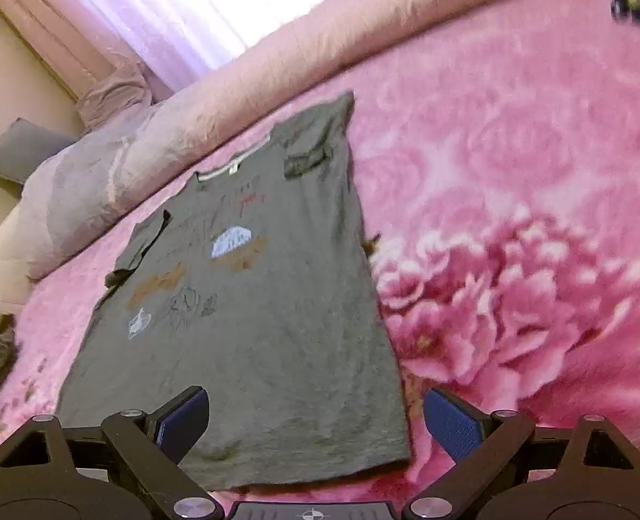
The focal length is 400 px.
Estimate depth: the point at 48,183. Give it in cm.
About 107.0 centimeters
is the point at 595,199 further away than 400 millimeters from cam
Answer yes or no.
No
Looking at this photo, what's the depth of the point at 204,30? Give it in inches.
About 60.9 inches
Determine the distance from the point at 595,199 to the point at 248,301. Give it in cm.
About 28.3 centimeters
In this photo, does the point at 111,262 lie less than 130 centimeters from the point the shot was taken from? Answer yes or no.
Yes
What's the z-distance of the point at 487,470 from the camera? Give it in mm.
About 66 millimeters
